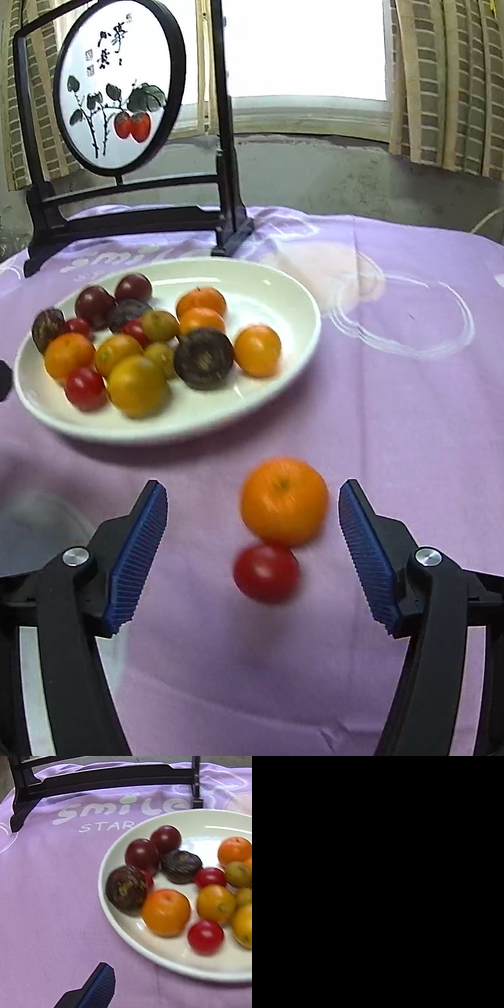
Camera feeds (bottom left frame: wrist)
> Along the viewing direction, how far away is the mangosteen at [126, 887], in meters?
0.222 m
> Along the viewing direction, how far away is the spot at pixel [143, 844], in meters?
0.267 m
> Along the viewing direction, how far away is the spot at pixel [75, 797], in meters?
0.481 m
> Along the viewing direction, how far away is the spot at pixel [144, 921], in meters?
0.216 m
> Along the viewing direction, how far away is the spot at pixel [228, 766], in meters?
0.950 m
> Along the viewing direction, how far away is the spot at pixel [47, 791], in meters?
0.470 m
